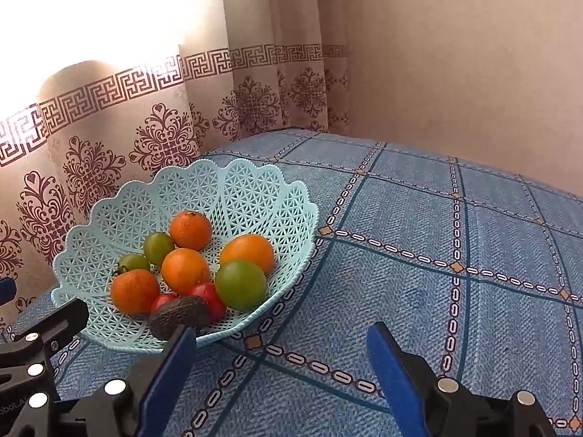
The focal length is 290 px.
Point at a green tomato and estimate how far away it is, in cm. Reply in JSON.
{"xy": [240, 281], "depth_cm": 18.4}
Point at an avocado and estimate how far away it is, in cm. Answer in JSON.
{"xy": [190, 311], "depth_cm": 16.0}
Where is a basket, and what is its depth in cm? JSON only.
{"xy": [243, 198], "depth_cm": 28.7}
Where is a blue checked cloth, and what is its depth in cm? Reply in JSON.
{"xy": [512, 281], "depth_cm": 20.4}
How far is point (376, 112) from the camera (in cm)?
103.0
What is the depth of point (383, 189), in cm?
32.3
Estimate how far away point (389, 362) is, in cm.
9.1
